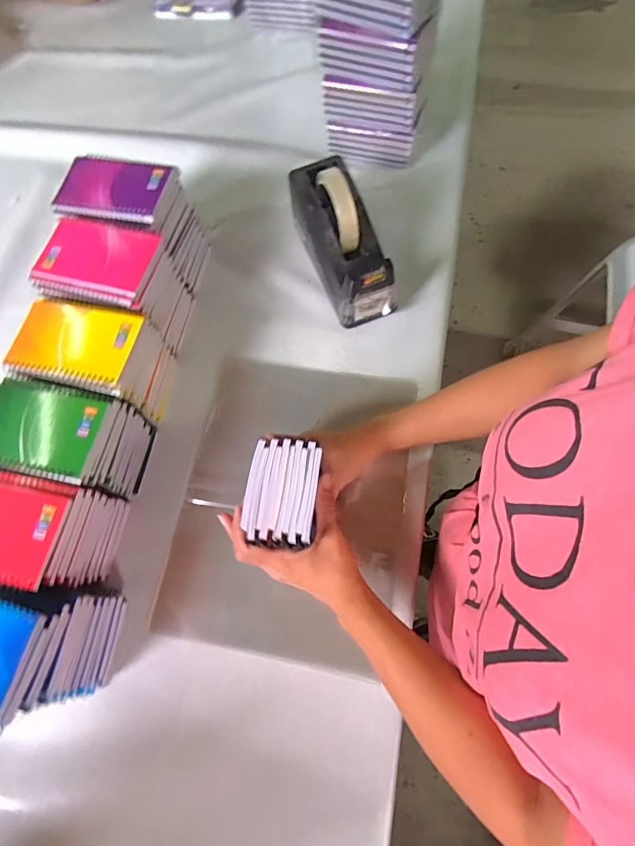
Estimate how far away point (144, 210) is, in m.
0.52
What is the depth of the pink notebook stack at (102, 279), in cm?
54.3
